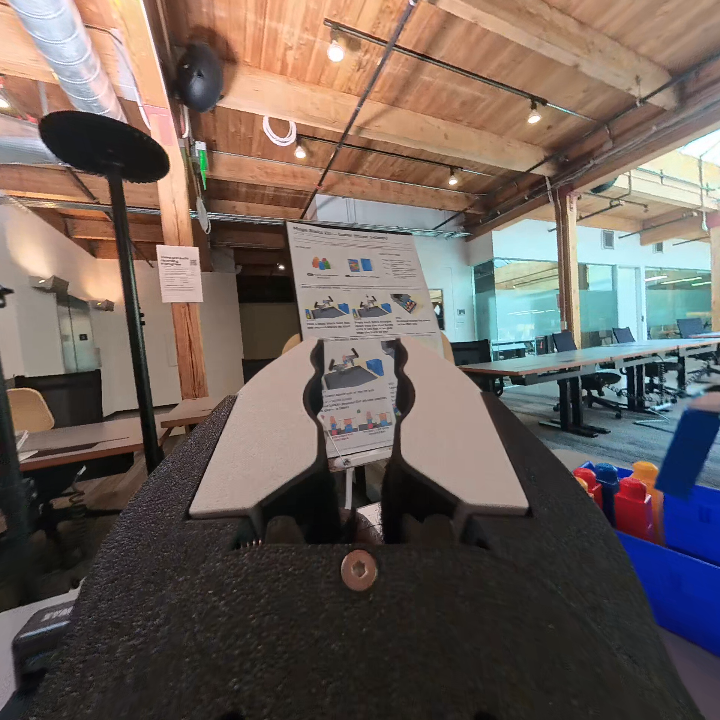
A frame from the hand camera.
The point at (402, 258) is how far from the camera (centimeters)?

Roughly 64.6 cm from the viewpoint.

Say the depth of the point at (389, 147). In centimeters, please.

Somewhere near 377.0 cm.

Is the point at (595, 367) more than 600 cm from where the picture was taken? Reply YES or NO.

NO

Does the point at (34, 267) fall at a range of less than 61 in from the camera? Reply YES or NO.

NO

